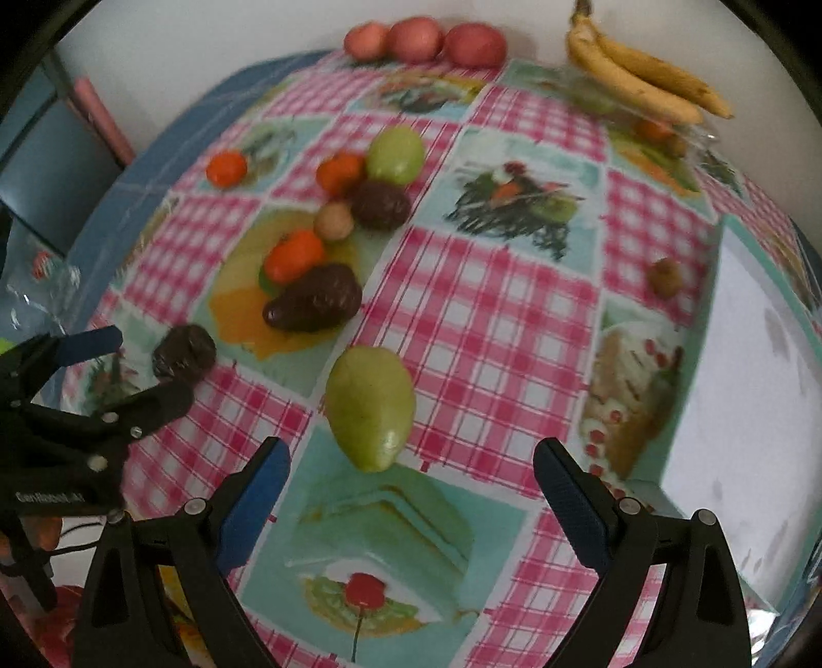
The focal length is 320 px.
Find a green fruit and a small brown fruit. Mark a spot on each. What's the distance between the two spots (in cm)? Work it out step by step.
Green fruit: at (370, 405), depth ≈ 11.9 cm
Small brown fruit: at (664, 276), depth ≈ 14.2 cm
Offset in the image plane ≈ 18.3 cm
Depth offset = 14.2 - 11.9 = 2.3 cm
Total distance = sqrt(offset in the image plane^2 + depth offset^2) = sqrt(18.3^2 + 2.3^2) = 18.4 cm
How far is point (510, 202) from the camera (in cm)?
18.3
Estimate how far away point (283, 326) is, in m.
0.15
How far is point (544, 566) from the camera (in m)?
0.12
